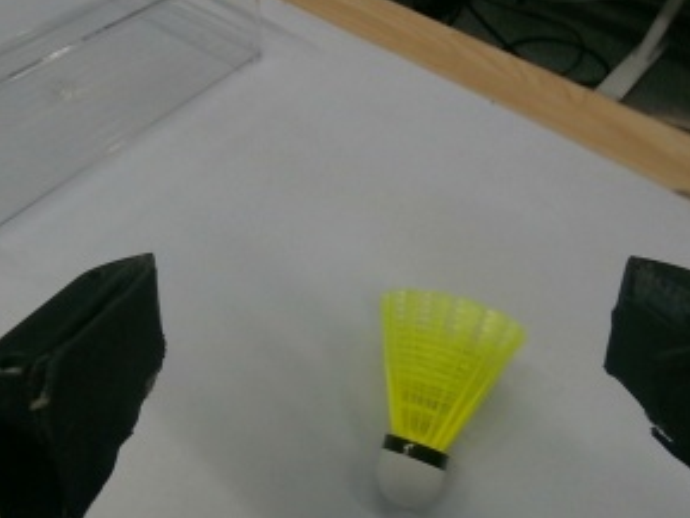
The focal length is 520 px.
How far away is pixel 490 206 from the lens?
31.5 centimetres

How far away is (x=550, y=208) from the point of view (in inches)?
12.50

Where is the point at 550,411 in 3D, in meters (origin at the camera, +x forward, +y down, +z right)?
(0.244, 0.071, 0.095)

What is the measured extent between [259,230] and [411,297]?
0.113 meters

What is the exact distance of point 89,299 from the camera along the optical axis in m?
0.072

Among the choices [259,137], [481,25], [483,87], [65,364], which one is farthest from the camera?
[481,25]

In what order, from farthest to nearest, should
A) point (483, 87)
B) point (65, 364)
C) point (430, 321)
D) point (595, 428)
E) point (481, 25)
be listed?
point (481, 25)
point (483, 87)
point (595, 428)
point (430, 321)
point (65, 364)

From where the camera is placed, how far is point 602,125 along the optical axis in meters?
0.398

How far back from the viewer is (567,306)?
0.277 metres

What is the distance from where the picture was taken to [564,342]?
265mm

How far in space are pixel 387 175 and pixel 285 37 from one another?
16.1 centimetres

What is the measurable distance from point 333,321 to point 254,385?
0.050 m

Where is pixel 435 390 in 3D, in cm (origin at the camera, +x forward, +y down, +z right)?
(20.7, 5.2, 3.6)

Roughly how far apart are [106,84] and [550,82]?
34.3 cm

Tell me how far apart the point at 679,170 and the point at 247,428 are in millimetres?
346

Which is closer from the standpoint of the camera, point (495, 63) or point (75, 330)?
point (75, 330)

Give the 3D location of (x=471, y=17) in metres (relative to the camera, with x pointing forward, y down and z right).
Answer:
(1.621, -0.755, 0.395)

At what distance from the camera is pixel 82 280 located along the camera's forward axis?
7.8 cm

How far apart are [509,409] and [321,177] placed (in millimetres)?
167

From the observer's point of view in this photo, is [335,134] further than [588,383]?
Yes

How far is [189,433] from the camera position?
0.225 meters

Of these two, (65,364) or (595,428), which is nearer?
(65,364)

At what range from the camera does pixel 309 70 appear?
1.241 feet
